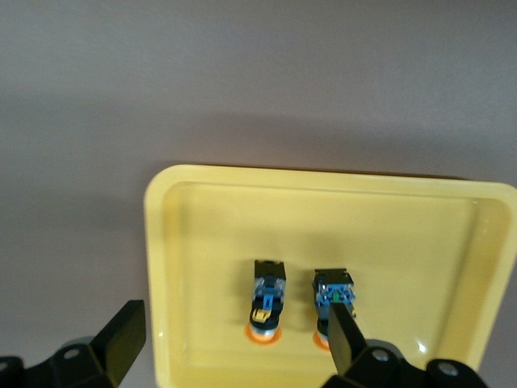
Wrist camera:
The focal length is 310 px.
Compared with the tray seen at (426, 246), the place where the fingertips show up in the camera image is lower.
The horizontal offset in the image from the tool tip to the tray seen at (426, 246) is 17.5 centimetres right.
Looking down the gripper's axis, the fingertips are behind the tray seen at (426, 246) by 14.1 centimetres.
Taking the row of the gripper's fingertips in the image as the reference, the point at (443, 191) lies above it.
